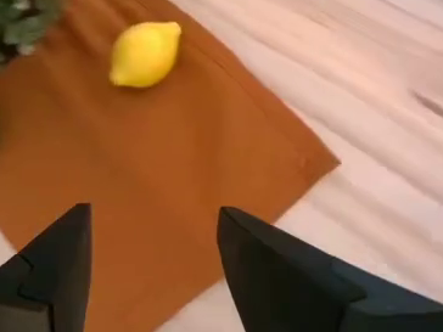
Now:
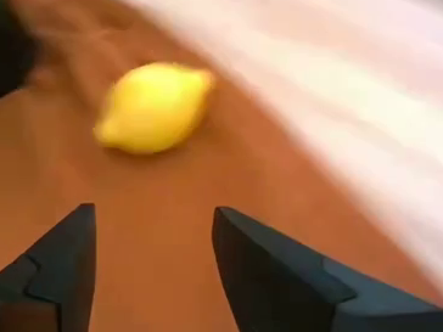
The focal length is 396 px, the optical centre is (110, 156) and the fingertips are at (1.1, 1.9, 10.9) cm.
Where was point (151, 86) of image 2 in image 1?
[143, 42]
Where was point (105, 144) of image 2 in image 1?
[115, 85]
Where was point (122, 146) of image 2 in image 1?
[127, 86]
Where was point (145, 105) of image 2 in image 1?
[140, 56]
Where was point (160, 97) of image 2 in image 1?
[150, 50]
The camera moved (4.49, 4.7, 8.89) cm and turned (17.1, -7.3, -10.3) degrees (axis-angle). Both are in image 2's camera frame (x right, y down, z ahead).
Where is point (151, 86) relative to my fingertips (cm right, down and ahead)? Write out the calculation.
In image 1: (143, 42)
Lens distortion: small
Corrected for the turn = (143, 42) rotated by (-17.1, 7.3, 10.3) degrees = (202, 174)
Parallax in y = 174 − 86 = 88 px
Pixels from centre = 174 − 156 = 18 px
Depth = (focal length × move down − pixels from centre × move ahead) / parallax = (396 × 4.7 − 18 × 8.89) / 88 = (1861.2 − 160.02) / 88 = 1701.18 / 88 = 19.3 cm
Right of the camera = (x − centre x) × depth / focal length = (151 − 110) × 19.3 / 396 = 2.0 cm
Down from the camera = (y − centre y) × depth / focal length = (86 − 156) × 19.3 / 396 = -3.4 cm
Offset = (right, down, depth) − fingertips = (2.0, -3.4, 19.3) − (1.1, 1.9, 10.9) = (0.9, -5.3, 8.4) cm
Between the fingers? no
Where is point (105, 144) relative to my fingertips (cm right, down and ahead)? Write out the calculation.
In image 1: (115, 85)
Lens distortion: small
Corrected for the turn = (115, 85) rotated by (-17.1, 7.3, 10.3) degrees = (168, 210)
Parallax in y = 210 − 144 = 66 px
Pixels from centre = 210 − 156 = 54 px
Depth = (focal length × move down − pixels from centre × move ahead) / parallax = (396 × 4.7 − 54 × 8.89) / 66 = (1861.2 − 480.06) / 66 = 1381.14 / 66 = 20.9 cm
Right of the camera = (x − centre x) × depth / focal length = (105 − 110) × 20.9 / 396 = -0.3 cm
Down from the camera = (y − centre y) × depth / focal length = (144 − 156) × 20.9 / 396 = -0.6 cm
Offset = (right, down, depth) − fingertips = (-0.3, -0.6, 20.9) − (1.1, 1.9, 10.9) = (-1.4, -2.5, 10.0) cm
Between the fingers? no
